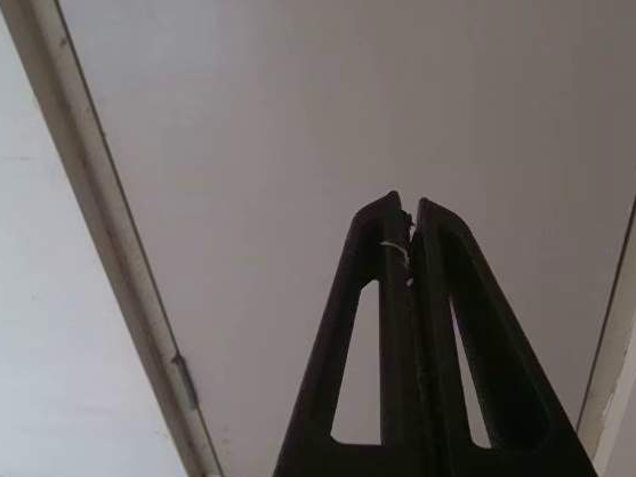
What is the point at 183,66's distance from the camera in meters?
0.655

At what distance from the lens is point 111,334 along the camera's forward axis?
873 mm

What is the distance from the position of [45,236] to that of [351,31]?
386 millimetres

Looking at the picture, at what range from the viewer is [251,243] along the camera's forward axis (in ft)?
2.587

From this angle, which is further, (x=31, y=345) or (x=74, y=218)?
(x=31, y=345)

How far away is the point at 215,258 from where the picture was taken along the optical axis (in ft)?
2.652

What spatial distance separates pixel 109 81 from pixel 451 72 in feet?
0.993

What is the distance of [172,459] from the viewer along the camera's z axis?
1.053 meters

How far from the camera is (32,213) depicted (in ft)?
2.484

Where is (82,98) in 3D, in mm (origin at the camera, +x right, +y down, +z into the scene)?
(-214, -128, 691)

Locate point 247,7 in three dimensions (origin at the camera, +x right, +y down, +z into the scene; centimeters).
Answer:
(-5.6, -18.8, 61.0)

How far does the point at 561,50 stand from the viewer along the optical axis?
0.602 metres

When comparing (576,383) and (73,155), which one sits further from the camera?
(576,383)

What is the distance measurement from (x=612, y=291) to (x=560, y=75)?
10.78 inches

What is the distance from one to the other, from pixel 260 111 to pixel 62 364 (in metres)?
0.454

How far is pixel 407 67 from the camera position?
62.8 centimetres

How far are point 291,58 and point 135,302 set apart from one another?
1.222 feet

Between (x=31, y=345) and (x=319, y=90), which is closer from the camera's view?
(x=319, y=90)

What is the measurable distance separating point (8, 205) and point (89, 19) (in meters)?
0.225

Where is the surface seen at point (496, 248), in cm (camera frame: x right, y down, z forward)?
(18.3, 0.9, 75.1)

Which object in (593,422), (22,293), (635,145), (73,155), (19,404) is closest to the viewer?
(635,145)

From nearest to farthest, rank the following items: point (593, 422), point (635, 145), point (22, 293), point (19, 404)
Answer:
point (635, 145)
point (22, 293)
point (593, 422)
point (19, 404)

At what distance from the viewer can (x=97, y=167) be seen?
74.3 centimetres
